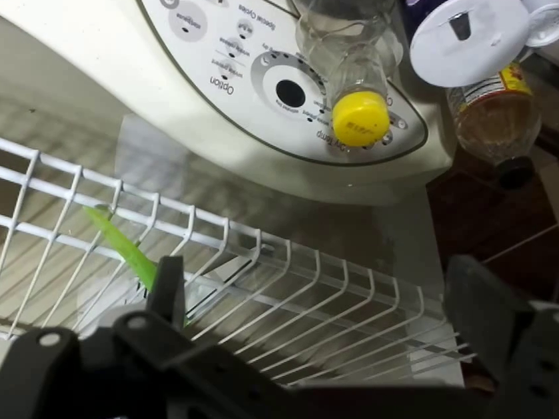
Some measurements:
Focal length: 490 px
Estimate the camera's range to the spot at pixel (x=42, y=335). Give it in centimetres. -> 10.2
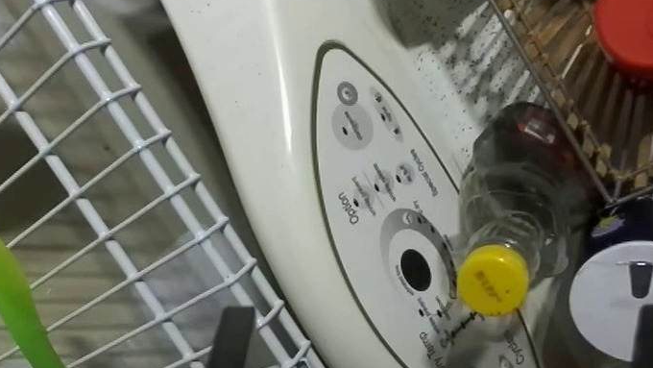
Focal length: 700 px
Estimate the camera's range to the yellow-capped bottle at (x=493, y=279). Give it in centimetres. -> 35.0
